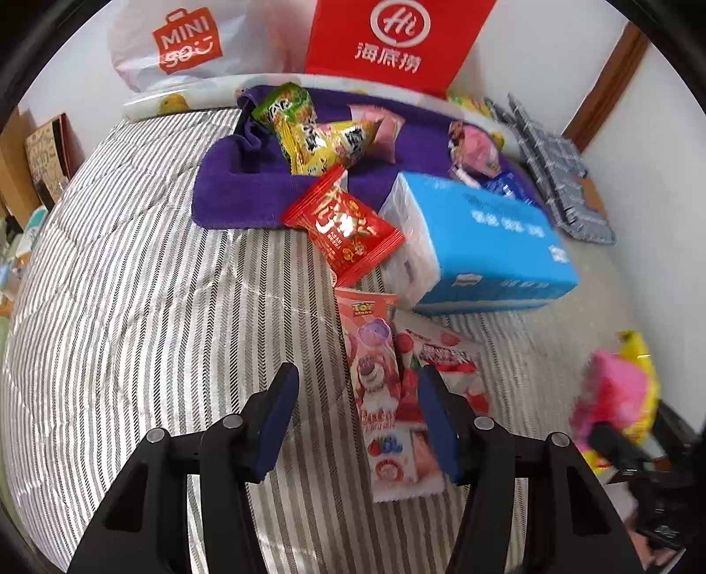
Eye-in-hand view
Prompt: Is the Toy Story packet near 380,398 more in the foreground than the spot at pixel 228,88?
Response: Yes.

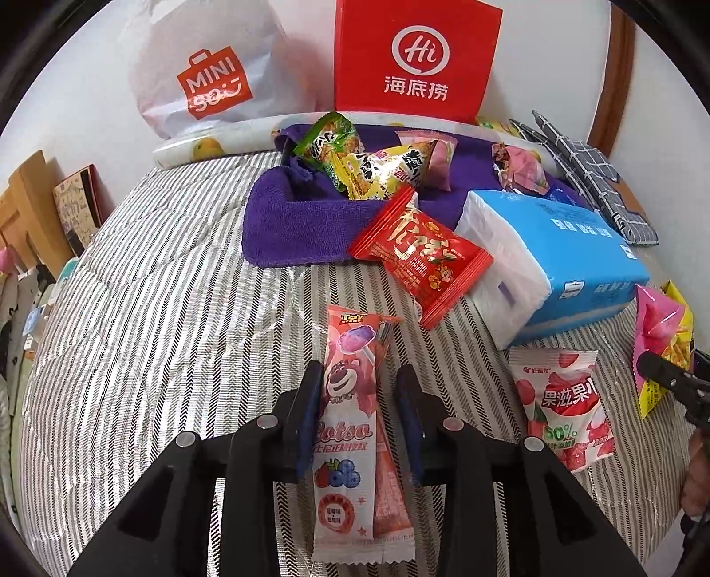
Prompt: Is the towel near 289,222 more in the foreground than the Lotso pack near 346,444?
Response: No.

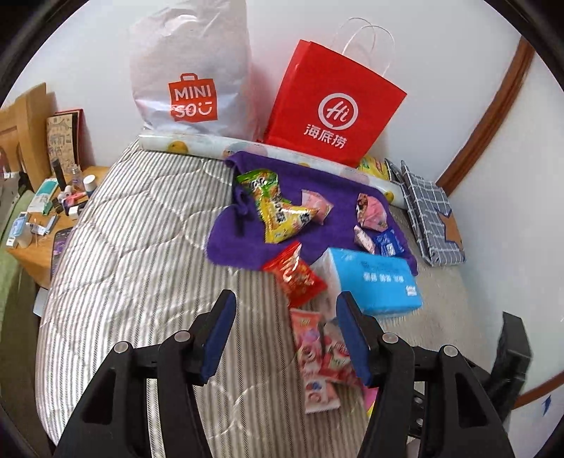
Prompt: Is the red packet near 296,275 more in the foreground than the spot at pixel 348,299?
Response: No.

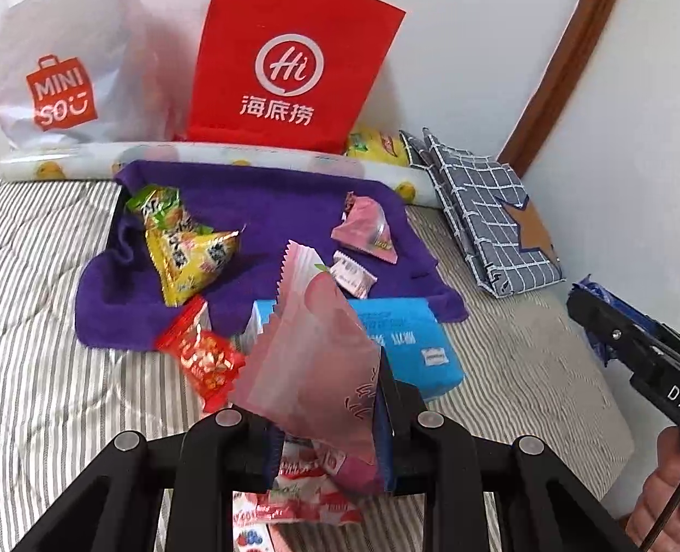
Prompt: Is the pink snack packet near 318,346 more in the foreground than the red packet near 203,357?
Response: Yes.

